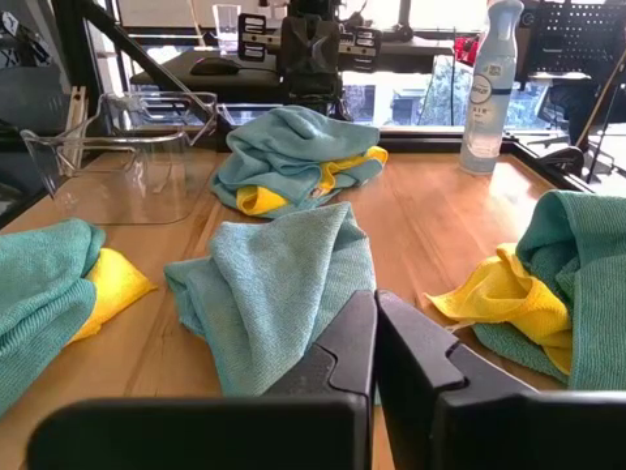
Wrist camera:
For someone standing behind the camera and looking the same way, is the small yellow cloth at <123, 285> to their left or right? Left
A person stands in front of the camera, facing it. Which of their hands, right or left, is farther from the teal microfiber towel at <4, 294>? Left
